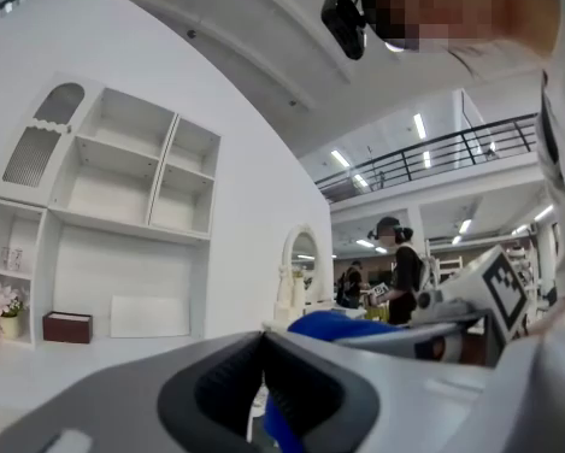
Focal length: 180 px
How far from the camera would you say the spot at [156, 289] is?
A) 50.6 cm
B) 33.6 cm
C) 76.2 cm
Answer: C) 76.2 cm
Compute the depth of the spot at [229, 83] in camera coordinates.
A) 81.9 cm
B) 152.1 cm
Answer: B) 152.1 cm
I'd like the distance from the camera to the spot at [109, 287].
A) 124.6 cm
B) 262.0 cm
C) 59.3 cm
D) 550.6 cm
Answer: C) 59.3 cm
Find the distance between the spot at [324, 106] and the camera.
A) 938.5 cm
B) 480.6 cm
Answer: B) 480.6 cm
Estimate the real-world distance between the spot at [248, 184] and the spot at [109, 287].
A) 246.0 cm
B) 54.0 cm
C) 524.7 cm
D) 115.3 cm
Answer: D) 115.3 cm
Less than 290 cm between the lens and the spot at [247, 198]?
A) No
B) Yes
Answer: B) Yes
